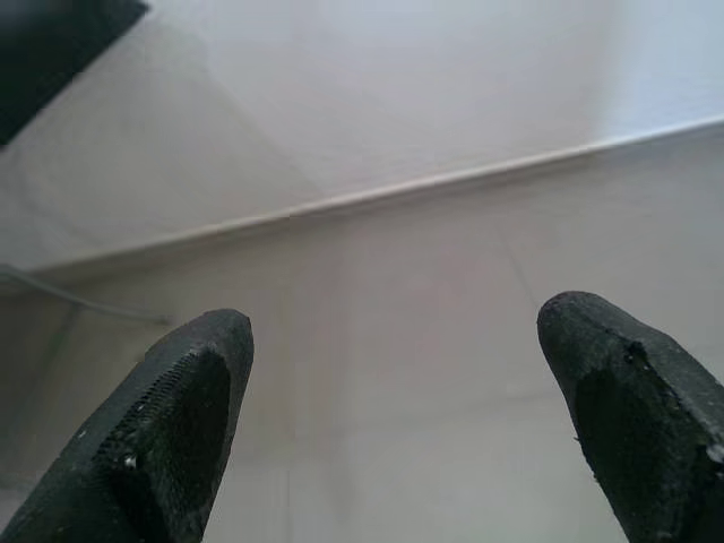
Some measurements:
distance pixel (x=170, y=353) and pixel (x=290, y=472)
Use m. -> Roughly 0.831 m.
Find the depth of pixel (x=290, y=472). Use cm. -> 82.0 cm or so.
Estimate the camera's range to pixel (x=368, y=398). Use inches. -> It's 34.1 in away.
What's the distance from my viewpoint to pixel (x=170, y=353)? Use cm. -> It's 7.5 cm away.
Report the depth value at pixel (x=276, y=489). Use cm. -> 80.6 cm from the camera.
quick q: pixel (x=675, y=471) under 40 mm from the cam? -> no
